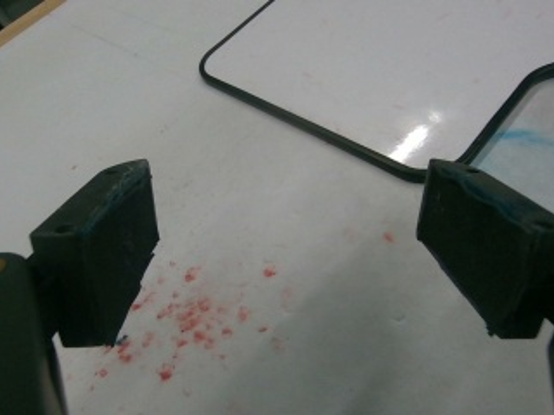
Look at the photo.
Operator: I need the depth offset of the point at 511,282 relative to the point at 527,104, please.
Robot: -77 mm
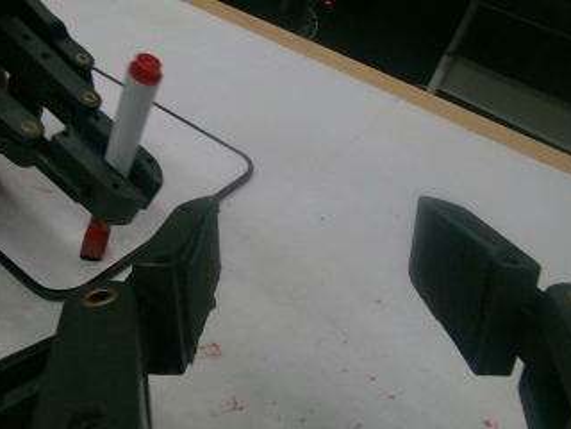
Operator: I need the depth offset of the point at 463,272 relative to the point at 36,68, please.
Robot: -74 mm
